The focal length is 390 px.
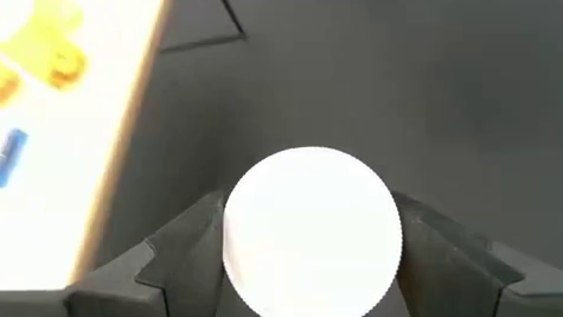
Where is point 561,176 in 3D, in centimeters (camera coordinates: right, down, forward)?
(21.5, 1.4, 29.6)

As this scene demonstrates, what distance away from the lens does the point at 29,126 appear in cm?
28.5

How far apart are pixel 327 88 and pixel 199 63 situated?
0.581 feet

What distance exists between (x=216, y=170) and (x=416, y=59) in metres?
0.23

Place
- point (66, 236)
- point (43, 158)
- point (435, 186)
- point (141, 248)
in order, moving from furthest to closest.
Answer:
point (435, 186) > point (43, 158) > point (66, 236) > point (141, 248)

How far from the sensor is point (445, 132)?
13.39 inches

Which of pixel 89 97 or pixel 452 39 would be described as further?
pixel 452 39

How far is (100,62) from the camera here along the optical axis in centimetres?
29.5

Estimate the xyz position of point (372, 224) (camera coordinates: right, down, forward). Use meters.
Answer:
(0.022, 0.016, 0.094)

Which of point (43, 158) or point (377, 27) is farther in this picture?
point (377, 27)

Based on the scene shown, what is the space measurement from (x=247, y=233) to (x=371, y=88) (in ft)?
1.04

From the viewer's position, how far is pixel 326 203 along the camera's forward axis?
0.320 ft

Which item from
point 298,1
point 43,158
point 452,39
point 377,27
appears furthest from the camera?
point 298,1

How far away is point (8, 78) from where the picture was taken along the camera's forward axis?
1.009 ft

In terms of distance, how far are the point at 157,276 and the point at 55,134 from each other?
0.25 metres

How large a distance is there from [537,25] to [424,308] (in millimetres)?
378

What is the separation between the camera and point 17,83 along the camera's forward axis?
1.031 ft

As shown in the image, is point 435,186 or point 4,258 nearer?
point 4,258

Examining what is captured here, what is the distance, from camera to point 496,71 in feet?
1.15

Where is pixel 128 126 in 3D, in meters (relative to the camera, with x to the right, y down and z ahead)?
(-0.108, -0.023, 0.269)

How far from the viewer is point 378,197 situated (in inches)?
3.75

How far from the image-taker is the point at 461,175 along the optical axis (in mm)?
319

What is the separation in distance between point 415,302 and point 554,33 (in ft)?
1.21
